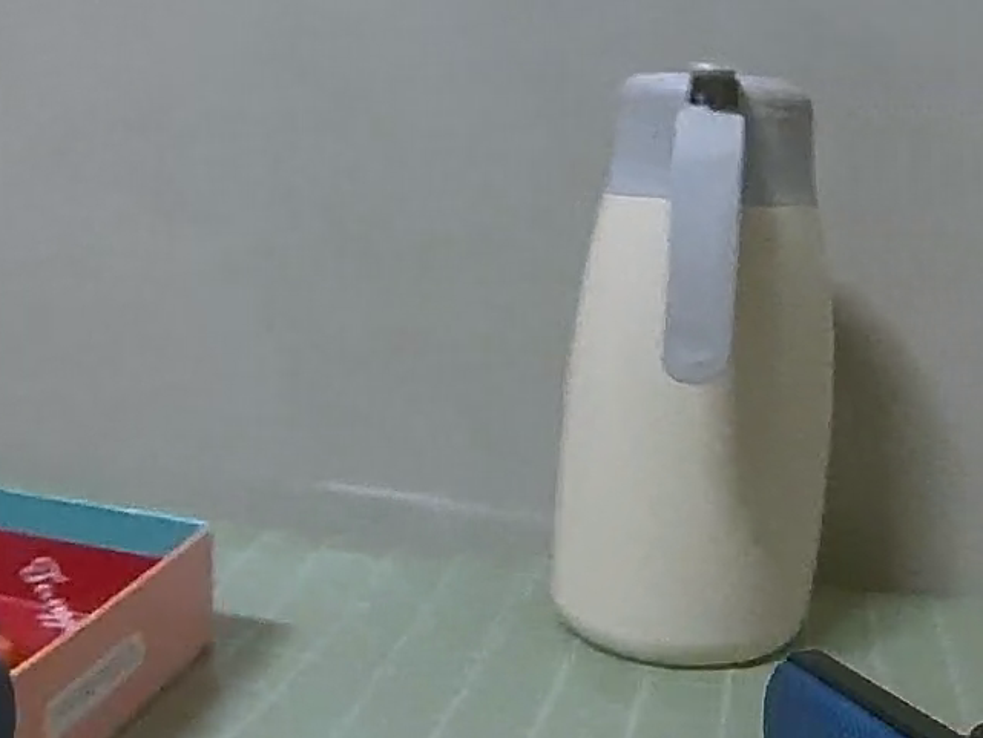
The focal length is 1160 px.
- Splitting the photo down the middle, which half would be wrong to throw away if the white jug is needed, right or left?
- right
- If the grey lid swapped spots with whatever lies at the centre of the frame, would the grey lid head right or left?
- left
- Where would you grab the grey lid, its left or right side, to pull it out toward the nearest side edge of the image?
- right
